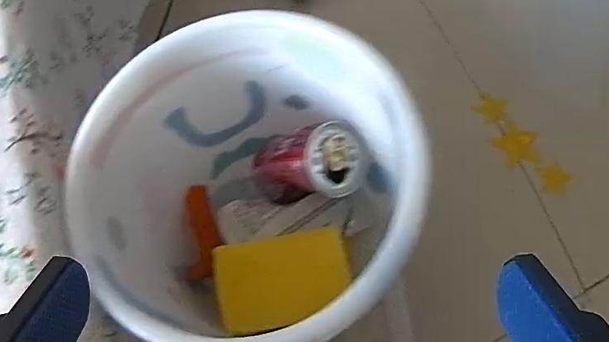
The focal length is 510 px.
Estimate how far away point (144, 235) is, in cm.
31.5
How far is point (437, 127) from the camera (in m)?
0.582
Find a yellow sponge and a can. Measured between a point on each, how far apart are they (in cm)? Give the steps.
Yellow sponge: at (271, 284), depth ~ 31.3 cm
Can: at (325, 157), depth ~ 32.2 cm
Offset across the image ~ 8.8 cm
Depth offset = 32.2 - 31.3 = 0.9 cm
Straight-line distance = sqrt(offset across the image**2 + depth offset**2) = sqrt(8.8**2 + 0.9**2) = 8.8 cm
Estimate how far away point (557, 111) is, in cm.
57.2
